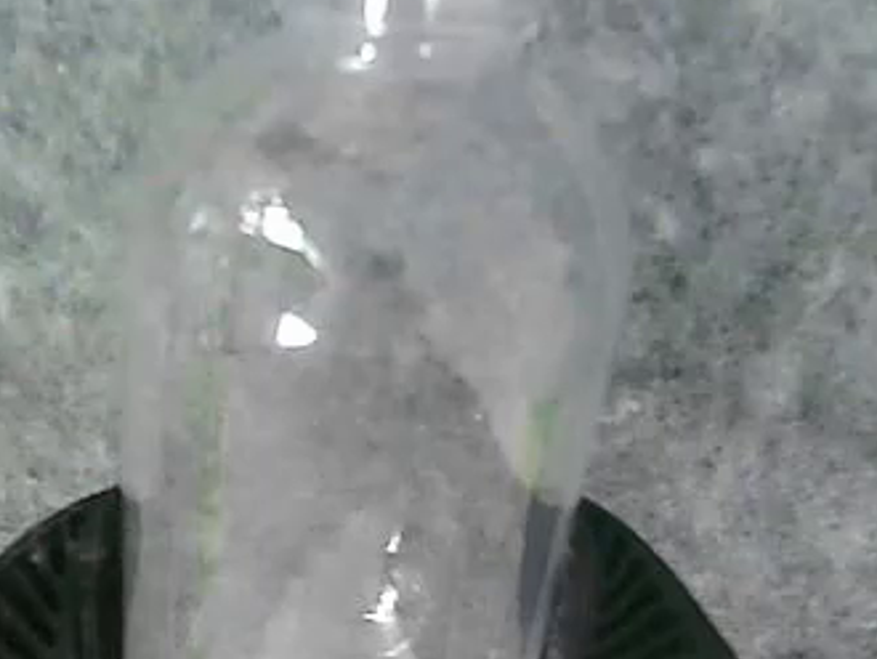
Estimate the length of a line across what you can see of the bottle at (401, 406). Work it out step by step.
Actual span ~ 5.0 cm
Edge pixels: (125, 393), (595, 416)
Apparent span = sqrt((595 - 125)**2 + (416 - 393)**2) = 471 px
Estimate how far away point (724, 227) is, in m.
0.12
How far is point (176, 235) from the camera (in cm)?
11.6
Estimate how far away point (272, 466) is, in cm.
12.4
